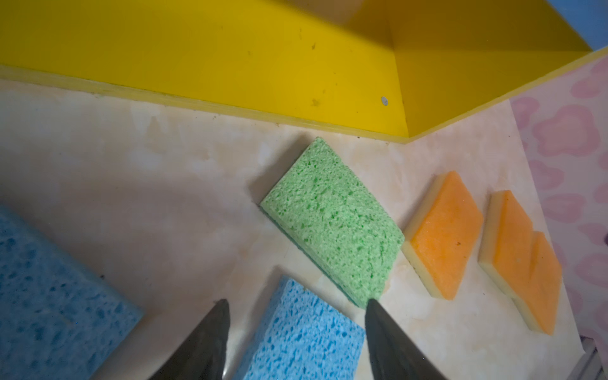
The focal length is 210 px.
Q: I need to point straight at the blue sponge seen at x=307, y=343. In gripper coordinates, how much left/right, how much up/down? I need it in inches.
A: right by 0.3 / down by 2.3
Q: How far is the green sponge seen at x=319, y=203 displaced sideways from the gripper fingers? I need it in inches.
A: right by 0.7
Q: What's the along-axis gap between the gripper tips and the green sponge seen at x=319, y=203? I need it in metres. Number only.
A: 0.072
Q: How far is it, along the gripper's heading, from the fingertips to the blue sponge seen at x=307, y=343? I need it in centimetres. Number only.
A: 2.0
